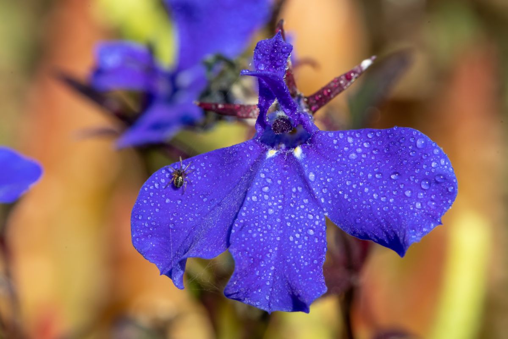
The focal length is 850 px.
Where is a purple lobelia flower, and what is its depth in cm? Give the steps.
Pixel: (291, 194)
Opposite edges: (134, 234), (444, 153)
Apparent size = √((444 − 134)² + (234 − 153)²) = 320 px
True size ≈ 1.8 cm
Distance from the camera = focal length × true size ÷ apparent size = 850 × 1.8 ÷ 320 = 4.8 cm
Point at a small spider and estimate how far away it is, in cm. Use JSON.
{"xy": [180, 176], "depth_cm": 4.7}
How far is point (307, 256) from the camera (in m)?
0.046
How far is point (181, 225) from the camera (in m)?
0.047
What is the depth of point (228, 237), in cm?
4.7
